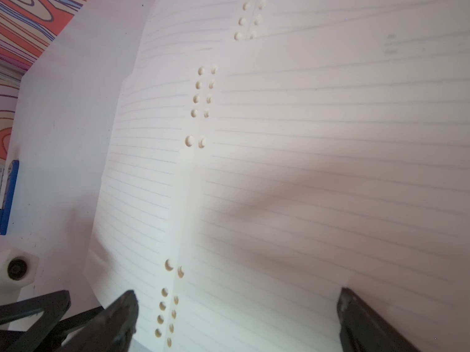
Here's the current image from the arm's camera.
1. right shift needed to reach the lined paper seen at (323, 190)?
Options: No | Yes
Yes
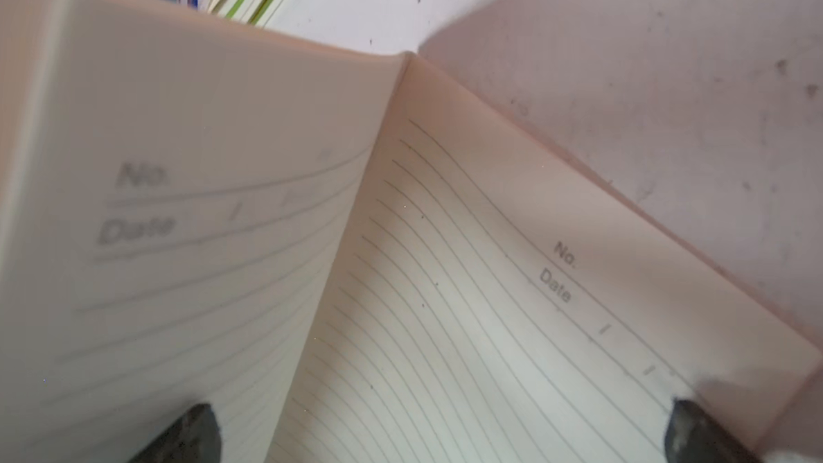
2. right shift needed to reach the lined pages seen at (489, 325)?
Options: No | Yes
Yes
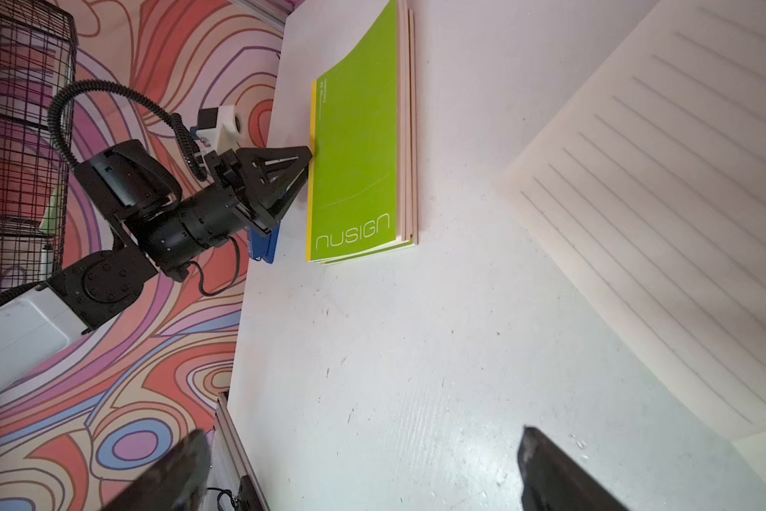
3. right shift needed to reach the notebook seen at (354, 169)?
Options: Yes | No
No
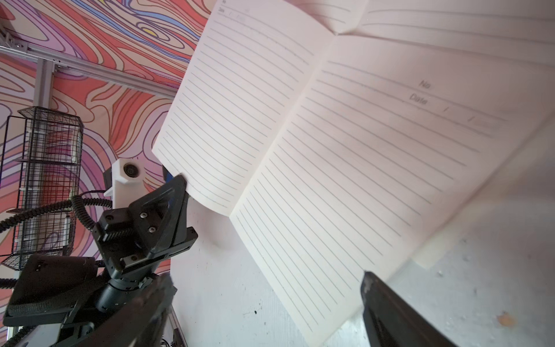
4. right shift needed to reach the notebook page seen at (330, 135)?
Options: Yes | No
Yes
